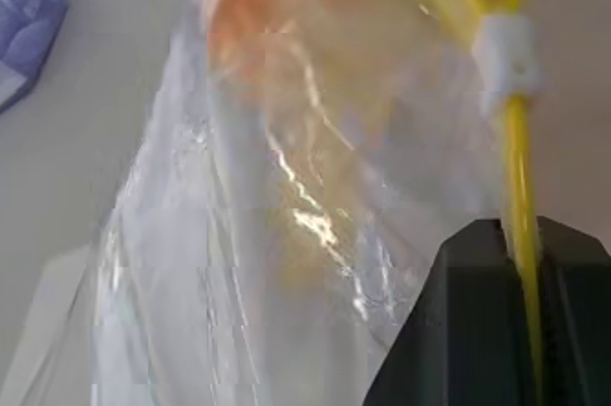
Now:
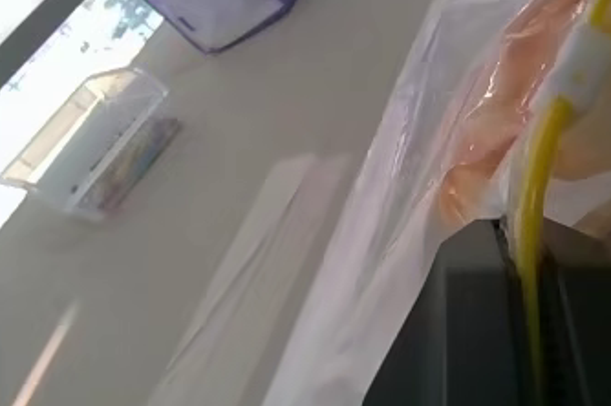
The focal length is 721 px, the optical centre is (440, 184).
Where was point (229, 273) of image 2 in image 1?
[11, 402]
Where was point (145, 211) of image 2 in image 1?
out of view
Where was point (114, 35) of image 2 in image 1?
out of view
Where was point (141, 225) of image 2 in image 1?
out of view
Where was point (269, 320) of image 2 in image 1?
out of view
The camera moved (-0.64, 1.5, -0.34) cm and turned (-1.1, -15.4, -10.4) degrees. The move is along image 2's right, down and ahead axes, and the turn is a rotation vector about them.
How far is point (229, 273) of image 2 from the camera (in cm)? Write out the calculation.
In image 1: (11, 402)
Lens distortion: too large to triangulate
Depth ≈ 30.4 cm
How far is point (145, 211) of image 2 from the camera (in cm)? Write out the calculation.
In image 1: out of view, so can't triangulate
Depth ≈ 41.7 cm
